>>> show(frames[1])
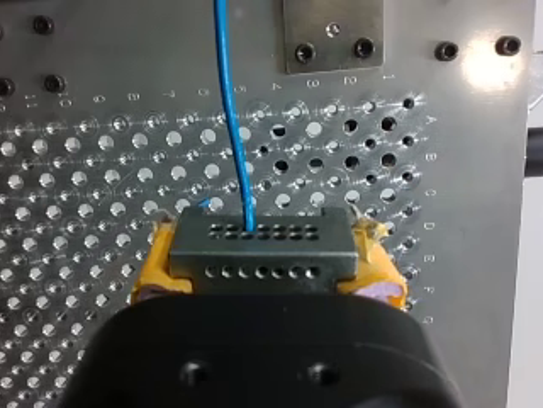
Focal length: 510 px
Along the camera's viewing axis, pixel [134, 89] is 288 mm out.
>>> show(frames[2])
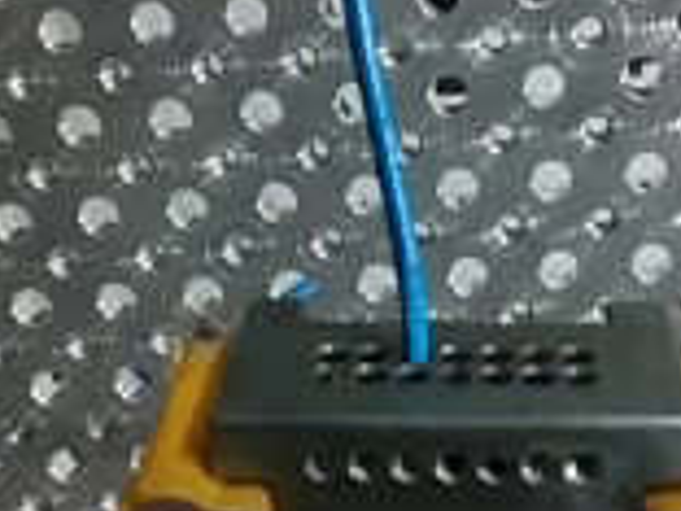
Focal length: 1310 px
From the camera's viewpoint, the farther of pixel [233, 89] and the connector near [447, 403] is pixel [233, 89].
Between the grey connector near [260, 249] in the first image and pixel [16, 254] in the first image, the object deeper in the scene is pixel [16, 254] in the first image.
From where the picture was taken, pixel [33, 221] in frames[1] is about 314 mm away.
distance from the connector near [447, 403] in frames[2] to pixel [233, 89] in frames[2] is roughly 181 mm
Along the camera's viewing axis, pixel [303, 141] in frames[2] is 288 mm out.
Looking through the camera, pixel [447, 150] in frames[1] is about 304 mm away.
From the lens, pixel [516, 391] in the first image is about 365 mm away.
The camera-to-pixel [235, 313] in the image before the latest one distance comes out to 85 mm.
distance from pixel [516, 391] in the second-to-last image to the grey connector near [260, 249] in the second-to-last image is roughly 330 mm
